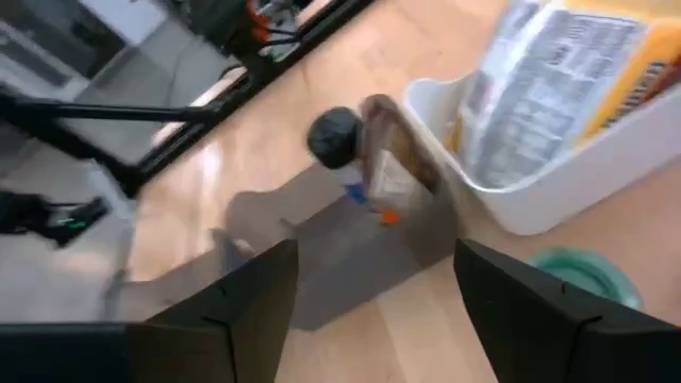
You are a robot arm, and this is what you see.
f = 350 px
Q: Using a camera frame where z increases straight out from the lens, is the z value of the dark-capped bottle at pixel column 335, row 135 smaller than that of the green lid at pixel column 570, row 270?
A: no
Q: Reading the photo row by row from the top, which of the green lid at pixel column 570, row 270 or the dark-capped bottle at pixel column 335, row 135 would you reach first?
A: the dark-capped bottle
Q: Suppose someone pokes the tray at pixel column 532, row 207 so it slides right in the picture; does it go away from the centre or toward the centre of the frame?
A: away from the centre
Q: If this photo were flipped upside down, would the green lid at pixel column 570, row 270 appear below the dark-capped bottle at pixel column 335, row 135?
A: no
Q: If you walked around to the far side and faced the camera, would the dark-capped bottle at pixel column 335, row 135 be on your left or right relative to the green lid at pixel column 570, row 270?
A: right
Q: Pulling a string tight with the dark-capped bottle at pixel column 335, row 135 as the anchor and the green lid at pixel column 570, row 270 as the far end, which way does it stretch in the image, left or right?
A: right
